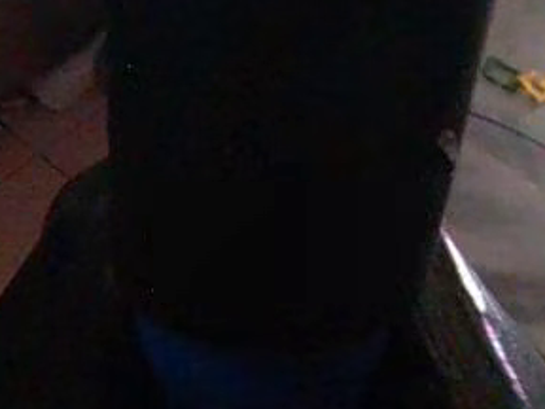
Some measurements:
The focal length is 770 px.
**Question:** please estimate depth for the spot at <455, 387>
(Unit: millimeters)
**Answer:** 66 millimetres.

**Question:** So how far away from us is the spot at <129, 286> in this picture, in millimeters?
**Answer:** 64 millimetres.

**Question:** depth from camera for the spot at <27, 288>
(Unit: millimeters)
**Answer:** 64 millimetres.

